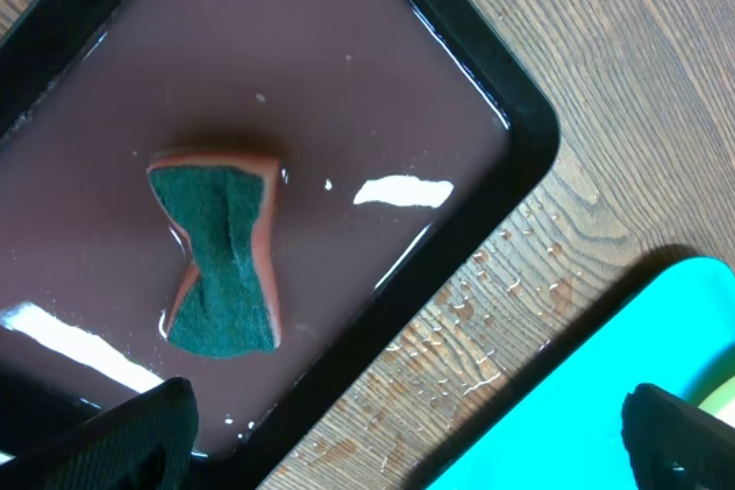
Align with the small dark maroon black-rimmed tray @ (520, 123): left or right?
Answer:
Right
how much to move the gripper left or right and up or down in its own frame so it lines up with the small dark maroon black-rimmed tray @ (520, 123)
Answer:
Right by 58 millimetres, up by 28 millimetres
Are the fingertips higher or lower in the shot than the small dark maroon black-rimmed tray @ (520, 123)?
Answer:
Lower
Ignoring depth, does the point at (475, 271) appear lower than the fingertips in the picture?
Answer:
No
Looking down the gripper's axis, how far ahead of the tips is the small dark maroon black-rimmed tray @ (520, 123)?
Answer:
Around 167 millimetres
